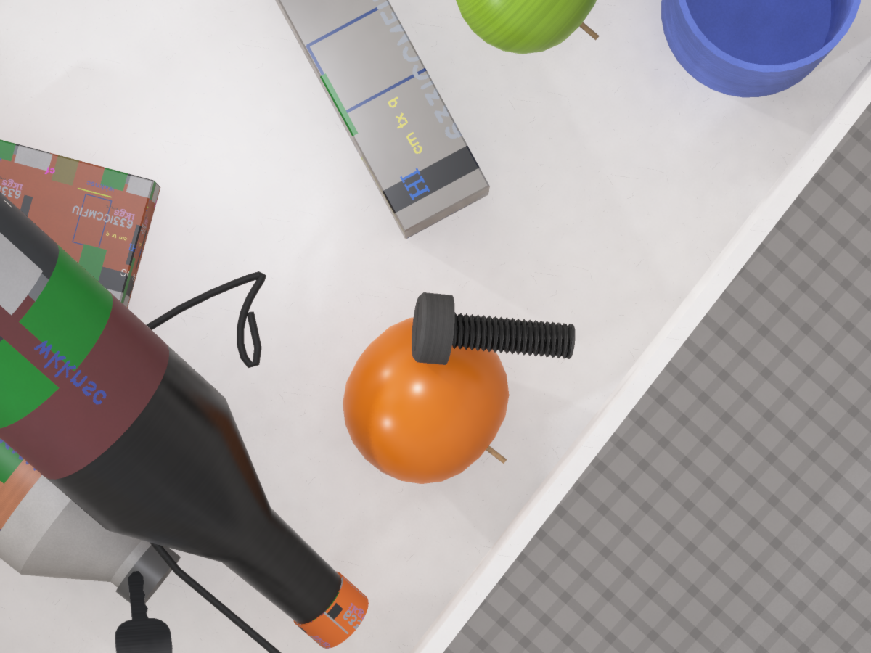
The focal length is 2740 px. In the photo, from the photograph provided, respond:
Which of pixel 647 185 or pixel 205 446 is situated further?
pixel 647 185

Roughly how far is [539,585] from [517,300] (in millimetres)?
131

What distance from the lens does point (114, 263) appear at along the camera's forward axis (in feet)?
4.052

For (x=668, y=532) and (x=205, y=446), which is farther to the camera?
(x=668, y=532)

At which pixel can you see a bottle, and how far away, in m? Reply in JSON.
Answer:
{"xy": [142, 433], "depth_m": 1.129}

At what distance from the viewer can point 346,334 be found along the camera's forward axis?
1264mm

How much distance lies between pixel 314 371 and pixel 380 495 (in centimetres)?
6.5

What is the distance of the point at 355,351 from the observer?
126.4 centimetres

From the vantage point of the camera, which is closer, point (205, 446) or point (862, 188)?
point (205, 446)

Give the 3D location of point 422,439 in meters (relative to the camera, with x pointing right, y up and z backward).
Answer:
(-0.006, -0.049, -1.191)

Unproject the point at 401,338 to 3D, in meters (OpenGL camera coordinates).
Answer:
(-0.015, -0.005, -1.202)

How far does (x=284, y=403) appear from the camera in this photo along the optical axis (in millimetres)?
1262

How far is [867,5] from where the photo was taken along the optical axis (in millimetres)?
1273

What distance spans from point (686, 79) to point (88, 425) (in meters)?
0.336

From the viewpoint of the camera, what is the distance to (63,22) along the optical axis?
1.272 meters

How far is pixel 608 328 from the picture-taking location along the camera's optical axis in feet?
4.148

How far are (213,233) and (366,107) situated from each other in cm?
9.7

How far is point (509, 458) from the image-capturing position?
126.1 cm
